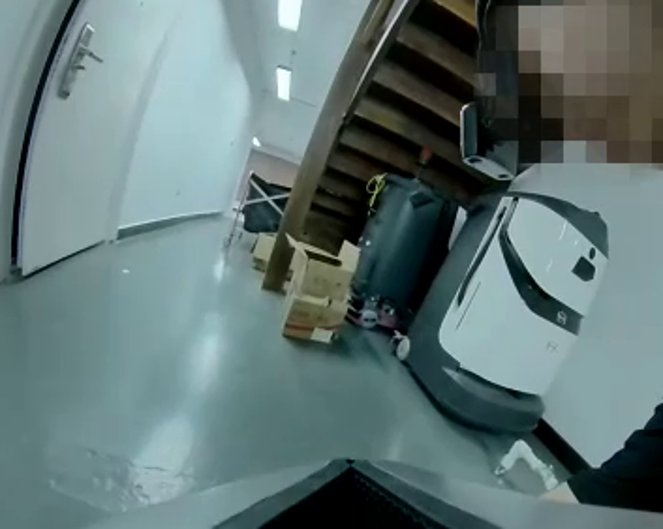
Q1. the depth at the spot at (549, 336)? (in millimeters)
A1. approximately 976 millimeters

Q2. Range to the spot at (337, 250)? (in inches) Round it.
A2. approximately 123 inches

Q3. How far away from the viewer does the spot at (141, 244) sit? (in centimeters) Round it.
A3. approximately 205 centimeters

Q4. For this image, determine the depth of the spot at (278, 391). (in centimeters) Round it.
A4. approximately 93 centimeters

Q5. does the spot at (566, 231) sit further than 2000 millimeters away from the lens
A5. no

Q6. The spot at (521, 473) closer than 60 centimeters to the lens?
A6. no

